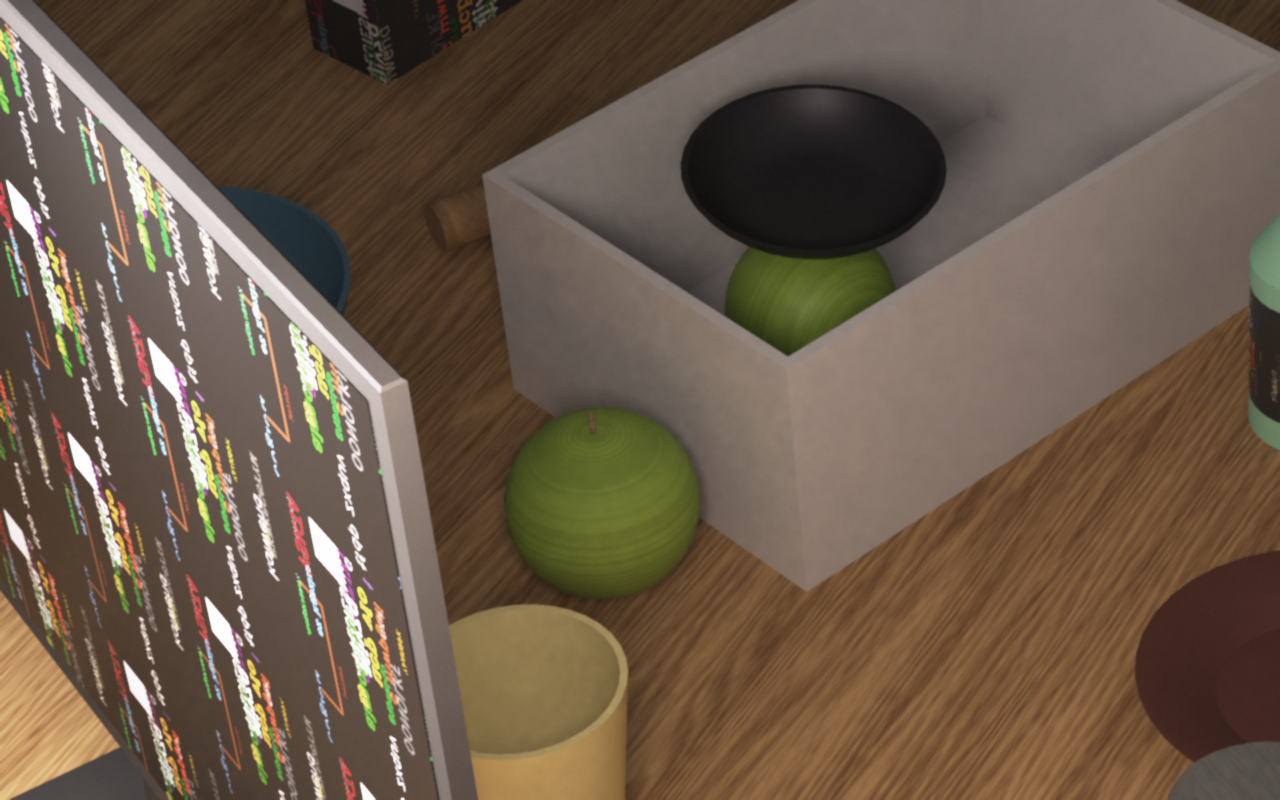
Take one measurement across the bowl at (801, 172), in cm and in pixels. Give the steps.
Actual size ~ 11.6 cm
Edges: (682, 179), (945, 164)
Size in pixels = sqrt((945 - 682)**2 + (179 - 164)**2) = 263 px
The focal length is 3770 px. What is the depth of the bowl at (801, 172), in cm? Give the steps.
Distance = focal length * actual size / size in pixels = 3770 * 11.6 / 263 = 166.3 cm
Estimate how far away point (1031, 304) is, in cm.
160.9
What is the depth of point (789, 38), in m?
1.730
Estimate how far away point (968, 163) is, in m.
1.820
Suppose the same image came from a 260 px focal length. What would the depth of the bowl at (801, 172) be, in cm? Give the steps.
Distance = focal length * actual size / size in pixels = 260 * 11.6 / 263 = 11.5 cm
